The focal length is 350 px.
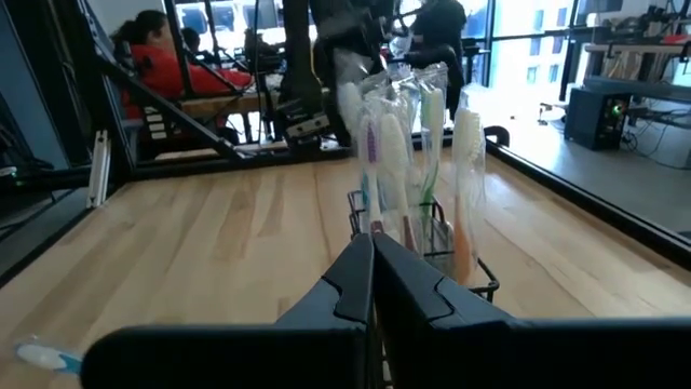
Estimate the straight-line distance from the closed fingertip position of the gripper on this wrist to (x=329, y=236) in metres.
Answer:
0.349

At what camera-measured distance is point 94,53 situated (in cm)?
60.0

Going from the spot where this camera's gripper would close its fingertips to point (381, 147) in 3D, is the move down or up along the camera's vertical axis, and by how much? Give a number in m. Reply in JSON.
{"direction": "up", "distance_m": 0.042}

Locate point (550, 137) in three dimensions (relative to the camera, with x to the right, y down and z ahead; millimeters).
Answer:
(1976, -512, 3337)

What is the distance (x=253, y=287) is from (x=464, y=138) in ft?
0.877

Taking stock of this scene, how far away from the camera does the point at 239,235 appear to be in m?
0.472

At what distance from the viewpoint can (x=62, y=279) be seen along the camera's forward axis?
40.5cm

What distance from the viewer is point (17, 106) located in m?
2.632

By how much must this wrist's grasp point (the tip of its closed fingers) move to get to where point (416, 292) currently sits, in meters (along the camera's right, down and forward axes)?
(0.003, 0.001, -0.041)

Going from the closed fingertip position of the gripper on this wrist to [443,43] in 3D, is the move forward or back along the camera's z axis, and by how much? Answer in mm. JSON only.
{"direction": "forward", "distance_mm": 223}

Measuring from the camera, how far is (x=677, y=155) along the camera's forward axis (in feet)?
8.517

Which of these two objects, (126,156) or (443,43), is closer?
(443,43)

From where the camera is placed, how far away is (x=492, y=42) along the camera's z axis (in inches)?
169.92

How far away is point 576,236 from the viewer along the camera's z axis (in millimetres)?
410

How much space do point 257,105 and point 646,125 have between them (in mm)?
3250

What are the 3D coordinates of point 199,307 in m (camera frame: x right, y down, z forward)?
(-0.145, 0.116, 0.347)

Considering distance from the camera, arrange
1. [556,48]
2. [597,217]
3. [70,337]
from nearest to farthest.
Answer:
[70,337] < [597,217] < [556,48]

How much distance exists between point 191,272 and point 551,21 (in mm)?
5045

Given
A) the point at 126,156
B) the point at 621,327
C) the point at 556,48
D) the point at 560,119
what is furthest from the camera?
the point at 556,48

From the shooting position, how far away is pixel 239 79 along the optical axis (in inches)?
74.26

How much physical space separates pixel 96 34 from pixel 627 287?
84.0cm

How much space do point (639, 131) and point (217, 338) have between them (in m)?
3.907

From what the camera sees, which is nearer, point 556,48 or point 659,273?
point 659,273

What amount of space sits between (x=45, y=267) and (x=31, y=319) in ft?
0.354

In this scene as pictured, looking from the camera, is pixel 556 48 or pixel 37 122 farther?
pixel 556 48

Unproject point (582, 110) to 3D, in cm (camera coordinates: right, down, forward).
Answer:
(205.9, -69.4, 299.5)

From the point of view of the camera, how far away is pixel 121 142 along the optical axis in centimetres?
66.4
